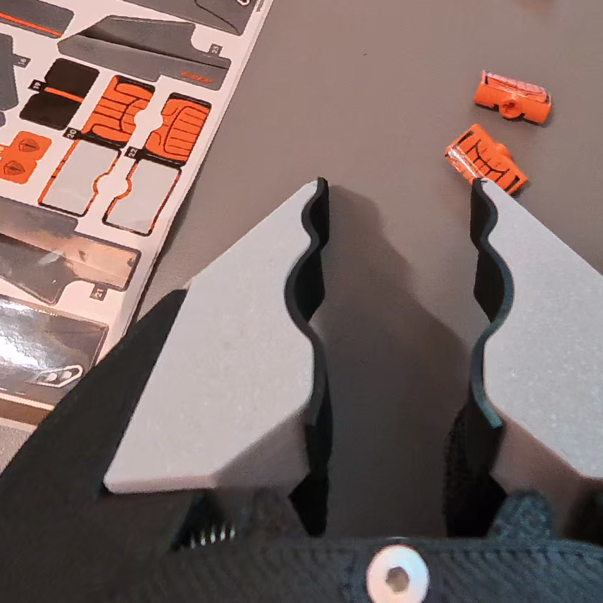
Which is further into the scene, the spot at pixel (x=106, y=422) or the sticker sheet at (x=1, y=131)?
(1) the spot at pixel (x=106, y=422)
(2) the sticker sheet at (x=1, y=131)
(2)
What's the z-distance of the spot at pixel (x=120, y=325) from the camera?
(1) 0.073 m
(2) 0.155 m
(2)
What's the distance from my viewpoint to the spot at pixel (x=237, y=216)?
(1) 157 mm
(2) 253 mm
(1)
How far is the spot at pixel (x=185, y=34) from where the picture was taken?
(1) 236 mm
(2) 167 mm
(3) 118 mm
(2)
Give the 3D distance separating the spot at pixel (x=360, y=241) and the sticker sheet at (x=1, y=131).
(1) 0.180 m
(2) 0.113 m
(2)
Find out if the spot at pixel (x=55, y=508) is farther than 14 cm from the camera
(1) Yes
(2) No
(2)
